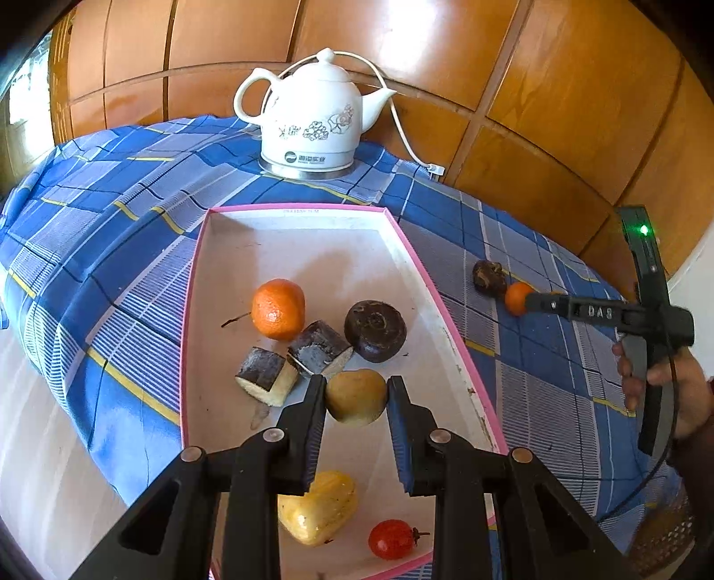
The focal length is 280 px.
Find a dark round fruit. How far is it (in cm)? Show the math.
Position in the image: (375, 329)
Opposite edges: (348, 311), (400, 348)
Apparent size = sqrt((400 - 348)^2 + (348 - 311)^2) = 64 px
Actual size ≈ 4.5 cm
Distance = focal length * actual size / apparent size = 280 * 4.5 / 64 = 19.7 cm
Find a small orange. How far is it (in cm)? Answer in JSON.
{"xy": [279, 300], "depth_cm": 16.7}
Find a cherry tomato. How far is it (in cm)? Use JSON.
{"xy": [392, 538], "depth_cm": 10.8}
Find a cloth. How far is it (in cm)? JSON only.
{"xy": [125, 236], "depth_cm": 19.0}
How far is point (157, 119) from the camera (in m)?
0.477
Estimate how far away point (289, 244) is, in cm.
25.5
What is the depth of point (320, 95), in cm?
27.1
